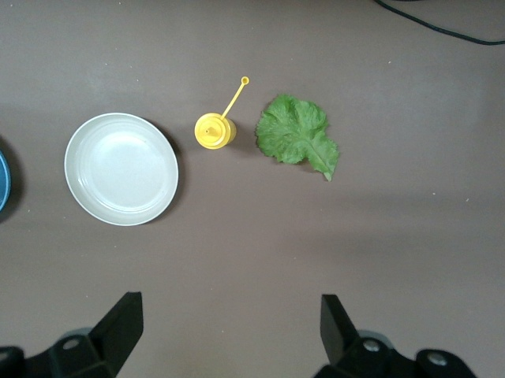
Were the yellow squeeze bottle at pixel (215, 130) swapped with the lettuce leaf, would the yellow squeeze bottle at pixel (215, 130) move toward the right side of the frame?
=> yes
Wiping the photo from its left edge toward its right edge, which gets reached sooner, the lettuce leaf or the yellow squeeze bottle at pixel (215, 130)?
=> the yellow squeeze bottle
